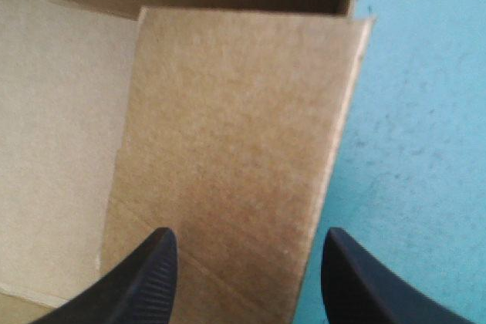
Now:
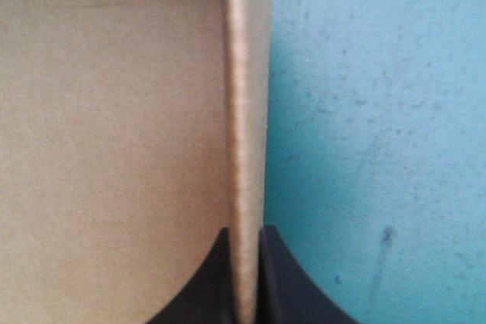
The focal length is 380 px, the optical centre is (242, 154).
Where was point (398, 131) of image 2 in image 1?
[396, 176]
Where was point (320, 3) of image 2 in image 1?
hidden
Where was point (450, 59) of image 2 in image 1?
[453, 109]
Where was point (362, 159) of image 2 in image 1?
[359, 201]
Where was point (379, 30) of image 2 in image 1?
[385, 73]
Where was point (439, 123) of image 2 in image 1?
[438, 172]
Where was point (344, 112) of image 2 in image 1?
[343, 152]
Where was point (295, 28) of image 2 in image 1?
hidden
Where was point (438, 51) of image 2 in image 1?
[443, 99]
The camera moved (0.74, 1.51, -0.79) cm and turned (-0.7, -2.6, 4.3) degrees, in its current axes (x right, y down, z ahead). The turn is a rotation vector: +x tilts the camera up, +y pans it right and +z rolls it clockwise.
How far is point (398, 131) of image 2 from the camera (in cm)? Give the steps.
In image 1: (396, 176)
Lens distortion: small
Corrected for the turn = (396, 176) rotated by (0.7, 2.6, -4.3) degrees = (417, 159)
Parallax in y = 159 - 131 = 28 px
Pixels from centre = 159 - 154 = 5 px
Depth = (focal length · move down - pixels from centre · move ahead) / parallax = (380 · 1.51 - 5 · (-0.79)) / 28 = (573.8 - (-3.95)) / 28 = 577.75 / 28 = 20.6 cm
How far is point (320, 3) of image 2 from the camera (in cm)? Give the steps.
In image 1: hidden, so can't triangulate
Depth by eye ≈ 20.4 cm
